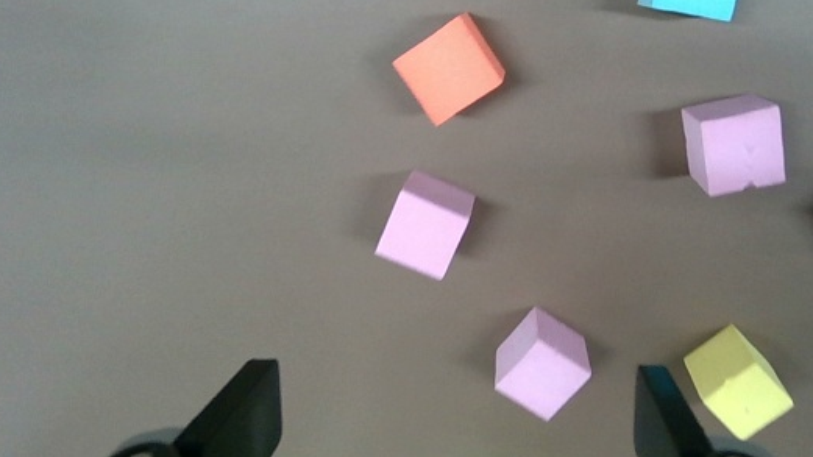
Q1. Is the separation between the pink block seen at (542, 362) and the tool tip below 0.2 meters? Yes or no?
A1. no

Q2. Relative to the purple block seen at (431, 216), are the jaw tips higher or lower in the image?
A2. lower

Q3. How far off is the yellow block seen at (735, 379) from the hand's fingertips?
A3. approx. 0.44 meters

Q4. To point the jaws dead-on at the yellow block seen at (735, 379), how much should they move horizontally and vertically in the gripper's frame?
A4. right 0.22 meters, then down 0.15 meters

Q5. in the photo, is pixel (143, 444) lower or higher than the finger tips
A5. lower

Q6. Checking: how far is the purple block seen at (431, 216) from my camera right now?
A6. approx. 0.49 meters

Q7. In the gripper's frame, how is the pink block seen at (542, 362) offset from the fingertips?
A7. right 0.05 meters, then down 0.14 meters, then forward 0.36 meters

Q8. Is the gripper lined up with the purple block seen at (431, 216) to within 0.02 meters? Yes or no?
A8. no

